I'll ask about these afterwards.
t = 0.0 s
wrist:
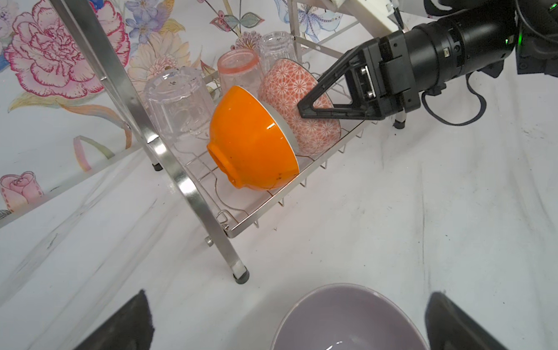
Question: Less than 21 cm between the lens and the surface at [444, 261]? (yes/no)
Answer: No.

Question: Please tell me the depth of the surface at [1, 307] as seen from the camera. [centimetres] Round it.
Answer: 34 cm.

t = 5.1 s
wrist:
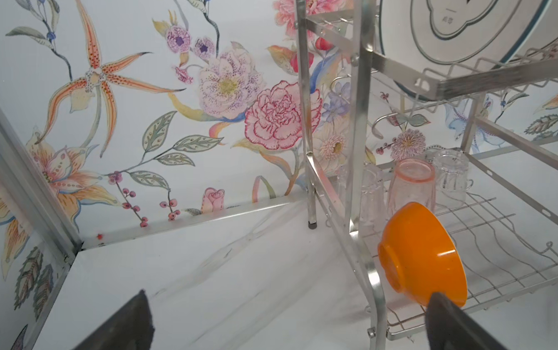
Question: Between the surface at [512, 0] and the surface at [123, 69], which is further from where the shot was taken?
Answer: The surface at [123, 69].

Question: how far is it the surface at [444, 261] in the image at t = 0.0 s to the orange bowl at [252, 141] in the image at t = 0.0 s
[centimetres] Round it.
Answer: 23 cm.

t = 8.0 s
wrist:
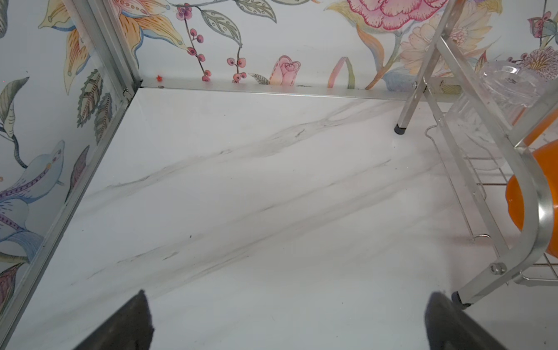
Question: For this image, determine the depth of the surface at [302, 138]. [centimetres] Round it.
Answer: 41 cm.

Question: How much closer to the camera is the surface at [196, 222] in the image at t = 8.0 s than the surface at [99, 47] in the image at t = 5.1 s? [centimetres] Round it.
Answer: 8 cm.

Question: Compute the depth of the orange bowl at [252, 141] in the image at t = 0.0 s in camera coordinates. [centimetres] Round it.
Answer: 26 cm.

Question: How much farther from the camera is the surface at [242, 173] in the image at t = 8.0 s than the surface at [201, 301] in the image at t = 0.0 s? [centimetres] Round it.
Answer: 7 cm.

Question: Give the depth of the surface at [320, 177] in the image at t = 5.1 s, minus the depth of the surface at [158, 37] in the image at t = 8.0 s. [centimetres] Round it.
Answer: -6 cm.

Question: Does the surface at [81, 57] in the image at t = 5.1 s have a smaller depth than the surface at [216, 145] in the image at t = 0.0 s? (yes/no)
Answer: No.

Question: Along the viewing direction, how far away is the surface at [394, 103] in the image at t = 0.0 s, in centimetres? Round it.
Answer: 25 cm.

